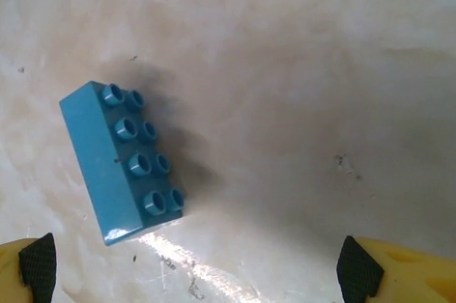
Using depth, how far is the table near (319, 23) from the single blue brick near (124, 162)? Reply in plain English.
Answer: It's about 0.094m.
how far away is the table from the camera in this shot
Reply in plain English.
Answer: Around 0.150m.
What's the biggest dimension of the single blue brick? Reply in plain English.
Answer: It measures roughly 0.063m.
